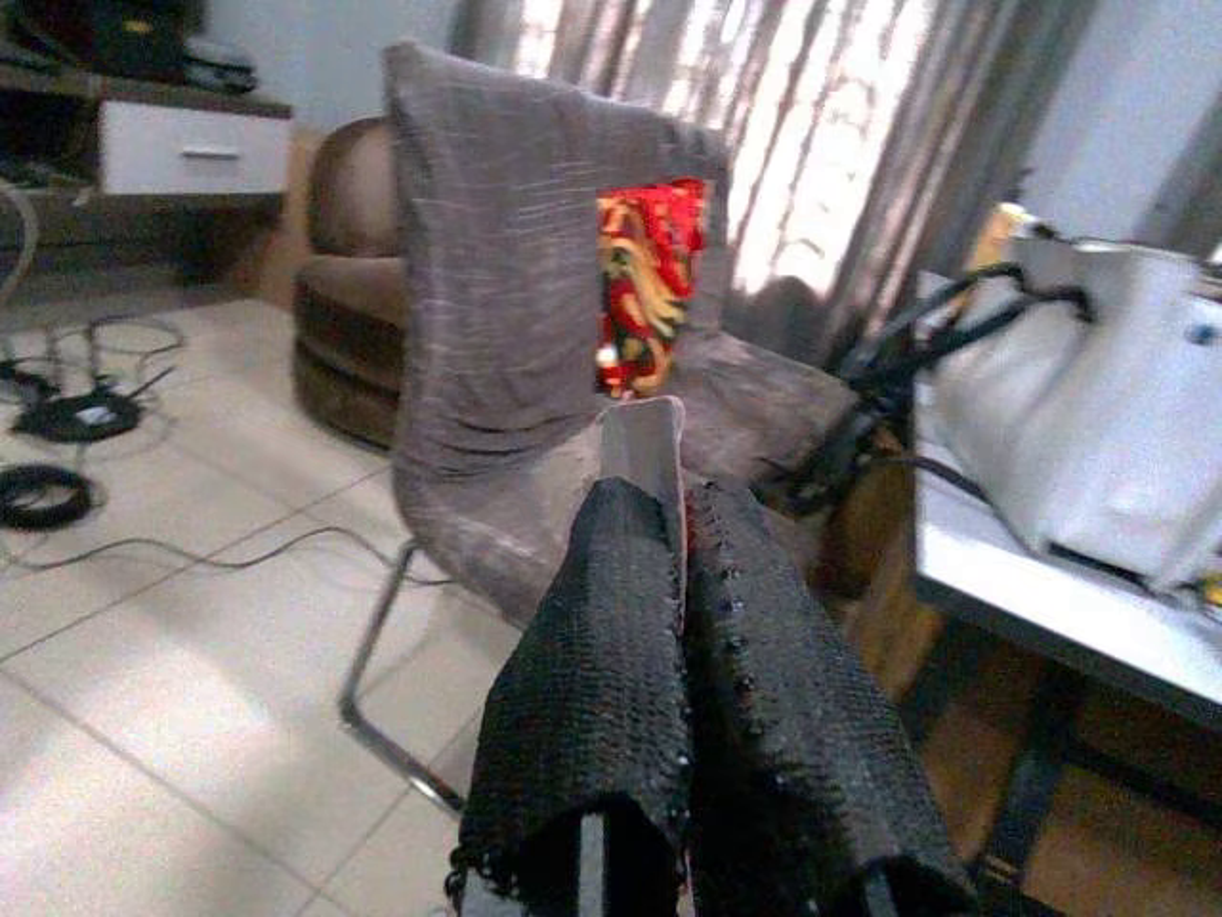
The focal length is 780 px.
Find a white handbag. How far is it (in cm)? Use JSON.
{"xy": [1083, 425], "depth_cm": 45.0}
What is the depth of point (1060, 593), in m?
0.433
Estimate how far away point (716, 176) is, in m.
1.679
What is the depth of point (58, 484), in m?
1.306
